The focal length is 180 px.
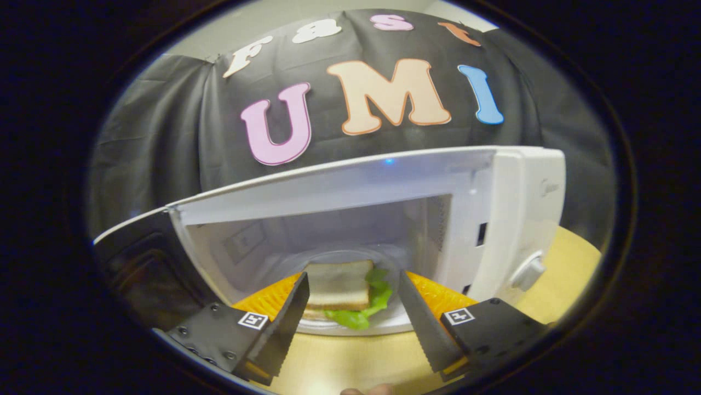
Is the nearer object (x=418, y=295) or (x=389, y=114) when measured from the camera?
(x=418, y=295)

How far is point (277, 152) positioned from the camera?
21.61 inches

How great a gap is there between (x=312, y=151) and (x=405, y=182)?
492 millimetres

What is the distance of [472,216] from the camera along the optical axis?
119 millimetres

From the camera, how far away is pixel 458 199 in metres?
0.12

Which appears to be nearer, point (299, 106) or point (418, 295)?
point (418, 295)

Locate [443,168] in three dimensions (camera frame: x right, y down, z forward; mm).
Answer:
(67, -27, 114)

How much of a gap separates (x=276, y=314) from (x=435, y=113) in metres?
0.66

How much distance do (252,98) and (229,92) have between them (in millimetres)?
154

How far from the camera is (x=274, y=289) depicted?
0.339 ft

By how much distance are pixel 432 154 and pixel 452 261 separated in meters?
0.11

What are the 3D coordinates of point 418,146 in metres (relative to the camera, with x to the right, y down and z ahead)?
(0.218, -0.202, 0.521)

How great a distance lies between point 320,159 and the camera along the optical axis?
1.840 ft

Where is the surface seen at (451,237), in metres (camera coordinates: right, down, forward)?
(0.085, 0.035, 0.129)

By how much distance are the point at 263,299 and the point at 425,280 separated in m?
0.12

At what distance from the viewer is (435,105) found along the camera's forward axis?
47.2 centimetres

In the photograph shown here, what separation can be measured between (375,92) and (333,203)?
0.55 meters

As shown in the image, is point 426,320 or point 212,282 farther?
point 212,282

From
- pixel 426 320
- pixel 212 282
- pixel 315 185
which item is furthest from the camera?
pixel 212 282

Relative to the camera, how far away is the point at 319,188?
0.422 ft

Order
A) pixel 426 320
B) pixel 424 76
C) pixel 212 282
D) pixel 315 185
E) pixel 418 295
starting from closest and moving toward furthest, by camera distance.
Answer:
pixel 426 320 → pixel 418 295 → pixel 315 185 → pixel 212 282 → pixel 424 76

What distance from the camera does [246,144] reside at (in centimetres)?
52.9

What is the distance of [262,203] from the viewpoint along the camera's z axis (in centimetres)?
13.7
